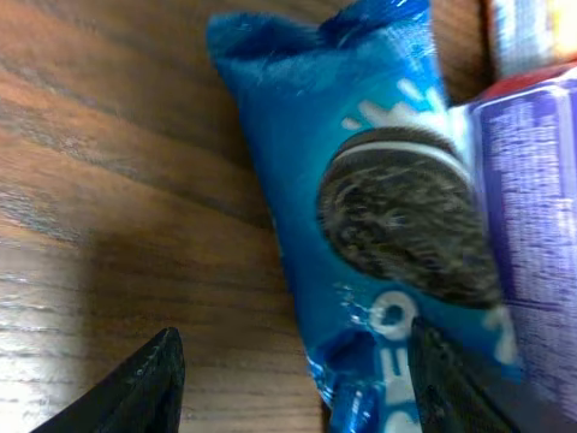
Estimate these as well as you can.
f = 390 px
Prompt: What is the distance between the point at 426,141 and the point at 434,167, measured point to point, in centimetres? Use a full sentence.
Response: The distance from the point at 426,141 to the point at 434,167 is 0.6 cm.

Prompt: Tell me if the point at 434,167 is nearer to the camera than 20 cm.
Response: Yes

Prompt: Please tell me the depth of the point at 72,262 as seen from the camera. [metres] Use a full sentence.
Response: The z-distance from the camera to the point at 72,262 is 0.096 m.

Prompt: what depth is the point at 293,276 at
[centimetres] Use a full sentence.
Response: From the viewpoint of this photo, the point at 293,276 is 10.3 cm away.

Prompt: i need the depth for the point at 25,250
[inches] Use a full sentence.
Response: Seen from the camera, the point at 25,250 lies at a depth of 3.6 in.

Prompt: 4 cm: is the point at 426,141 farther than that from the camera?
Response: Yes

